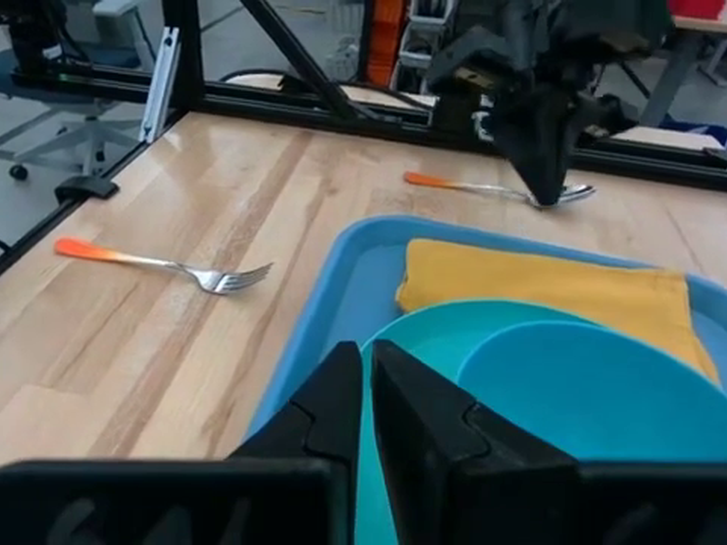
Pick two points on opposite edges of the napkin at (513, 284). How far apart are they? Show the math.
Real span ≈ 22.7 cm
Edge pixels: (406, 260), (691, 326)
Span in pixels = √((691 - 406)² + (326 - 260)²) = 293 px
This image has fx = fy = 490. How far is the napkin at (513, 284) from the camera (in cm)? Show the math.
Distance from the camera = focal length · real span / span in pixels = 490 · 22.7 / 293 = 38.0 cm
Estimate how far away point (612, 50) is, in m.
0.33
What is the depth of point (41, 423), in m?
0.31
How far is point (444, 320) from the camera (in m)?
0.35
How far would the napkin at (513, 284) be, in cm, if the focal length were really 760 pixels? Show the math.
Distance from the camera = focal length · real span / span in pixels = 760 · 22.7 / 293 = 58.9 cm
